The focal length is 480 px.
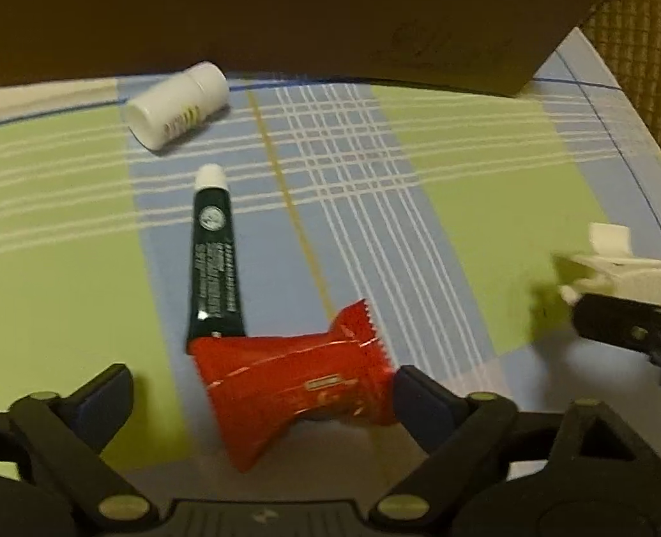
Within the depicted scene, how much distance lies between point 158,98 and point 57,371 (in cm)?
12.7

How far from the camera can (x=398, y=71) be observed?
26.6 centimetres

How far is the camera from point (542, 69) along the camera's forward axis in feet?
1.139

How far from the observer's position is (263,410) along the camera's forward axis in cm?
16.3

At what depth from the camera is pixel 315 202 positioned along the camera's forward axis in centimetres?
22.6

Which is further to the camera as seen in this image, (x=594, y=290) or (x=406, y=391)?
(x=594, y=290)

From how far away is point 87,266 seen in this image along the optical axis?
0.179m

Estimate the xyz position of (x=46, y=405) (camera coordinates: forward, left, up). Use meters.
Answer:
(0.088, 0.061, -0.031)

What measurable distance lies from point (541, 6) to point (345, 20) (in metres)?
0.120

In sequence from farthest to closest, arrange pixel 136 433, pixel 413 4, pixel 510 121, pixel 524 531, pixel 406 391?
pixel 510 121 > pixel 413 4 > pixel 136 433 > pixel 406 391 > pixel 524 531

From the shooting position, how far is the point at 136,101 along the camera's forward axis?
0.192m

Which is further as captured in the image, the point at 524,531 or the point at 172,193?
the point at 172,193

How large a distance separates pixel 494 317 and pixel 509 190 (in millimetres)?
86

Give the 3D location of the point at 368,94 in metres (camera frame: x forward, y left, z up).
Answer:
(0.269, -0.025, 0.102)

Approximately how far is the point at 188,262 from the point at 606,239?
0.206m

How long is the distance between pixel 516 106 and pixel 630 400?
0.696ft

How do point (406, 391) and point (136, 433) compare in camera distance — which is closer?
point (406, 391)

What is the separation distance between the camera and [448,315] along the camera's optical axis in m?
0.224

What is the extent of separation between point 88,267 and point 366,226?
0.423 feet

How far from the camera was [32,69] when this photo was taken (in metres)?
0.190

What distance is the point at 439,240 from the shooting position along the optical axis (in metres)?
0.241

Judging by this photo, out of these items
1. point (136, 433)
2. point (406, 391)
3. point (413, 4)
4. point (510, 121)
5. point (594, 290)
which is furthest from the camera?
point (510, 121)

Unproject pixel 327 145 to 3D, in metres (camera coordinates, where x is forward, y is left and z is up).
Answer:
(0.244, 0.001, 0.064)
